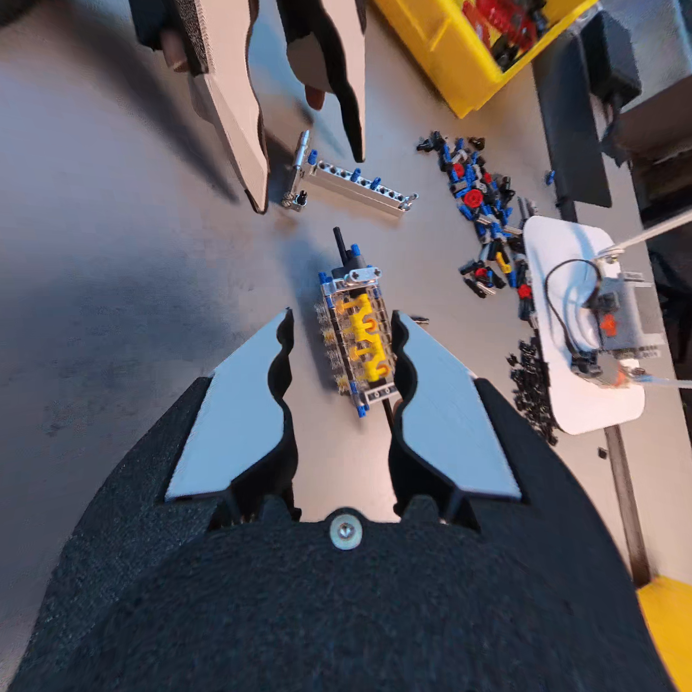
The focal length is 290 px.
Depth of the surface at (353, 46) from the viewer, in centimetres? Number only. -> 16.9
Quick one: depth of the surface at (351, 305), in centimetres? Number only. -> 18.7
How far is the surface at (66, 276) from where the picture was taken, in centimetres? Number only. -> 15.2
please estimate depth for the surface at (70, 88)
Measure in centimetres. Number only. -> 16.4
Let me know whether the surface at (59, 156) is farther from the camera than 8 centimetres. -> Yes
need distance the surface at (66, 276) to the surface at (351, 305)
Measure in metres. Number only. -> 0.155
